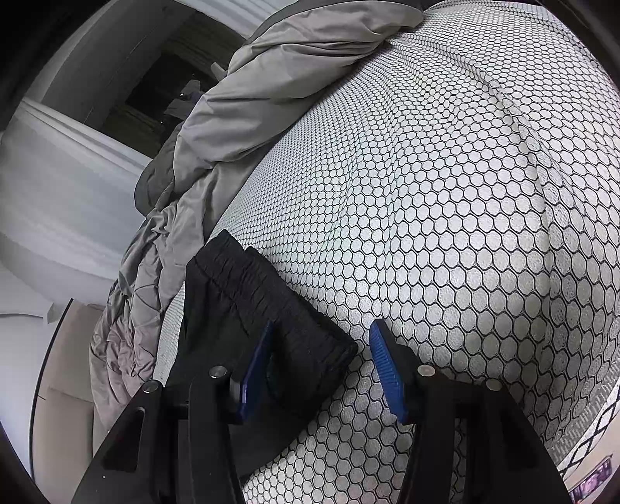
**Question:** Tell which is farther away: the spot at pixel 440,338 or the duvet at 252,97. Use a full sentence.
**Answer:** Seen from the camera, of the spot at pixel 440,338 and the duvet at 252,97 the further one is the duvet at 252,97.

**Question:** distance from the duvet at 252,97 to the spot at pixel 169,274 (millimetres)? Use a full sentence.
**Answer:** The distance from the duvet at 252,97 to the spot at pixel 169,274 is 539 millimeters.

**Question:** So how far away from us is the spot at pixel 203,201 in this picture (millimetres)? Use a full sentence.
**Answer:** The spot at pixel 203,201 appears at a camera distance of 504 millimeters.

**Question:** Estimate how far the spot at pixel 179,129 lies from the spot at pixel 147,115 in the physical scene. Measure in millimetres. Use a full sentence.
**Answer:** The spot at pixel 147,115 and the spot at pixel 179,129 are 2882 millimeters apart.

**Question:** is the spot at pixel 239,130 nearer to camera compared to the spot at pixel 173,162
**Answer:** Yes.

